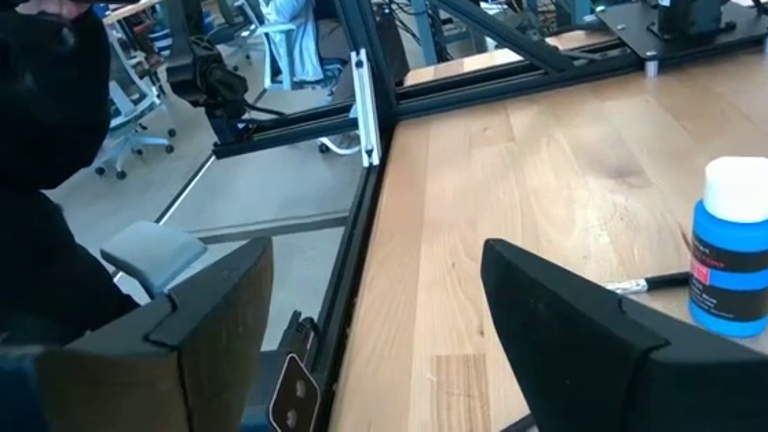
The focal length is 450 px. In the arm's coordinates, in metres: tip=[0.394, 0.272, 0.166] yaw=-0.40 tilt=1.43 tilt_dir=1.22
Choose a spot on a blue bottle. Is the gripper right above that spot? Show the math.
Blue bottle: pixel (735, 260)
Going straight down, the gripper lands: below the image
Gap right in the image: about 0.146 m
Gap up in the image: about 0.083 m
Image right, in the arm's axes = (cos(yaw), sin(yaw)) = (cos(-0.40), sin(-0.40)) = (0.921, -0.389)
Image up, in the arm's axes = (-sin(yaw), cos(yaw)) = (0.389, 0.921)
Move = gap right * image right + gap up * image up = 0.146 * (0.921, -0.389) + 0.083 * (0.389, 0.921) = (0.167, 0.020) m
Goal = tip + move = (0.394, 0.272) + (0.167, 0.020) = (0.561, 0.292) m
Distance to move = sqrt(0.167^2 + 0.020^2) = 0.168 m
Lined up (within 0.02 m)? 0.168 >= 0.02, so no
